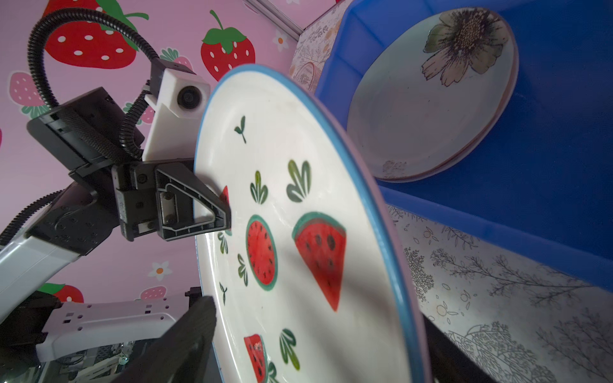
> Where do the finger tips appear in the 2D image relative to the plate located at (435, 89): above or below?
below
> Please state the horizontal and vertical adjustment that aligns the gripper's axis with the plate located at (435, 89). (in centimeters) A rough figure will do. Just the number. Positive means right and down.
[16, -7]
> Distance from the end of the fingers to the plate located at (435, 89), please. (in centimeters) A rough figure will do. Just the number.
27
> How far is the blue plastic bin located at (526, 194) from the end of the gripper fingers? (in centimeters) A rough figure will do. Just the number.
22
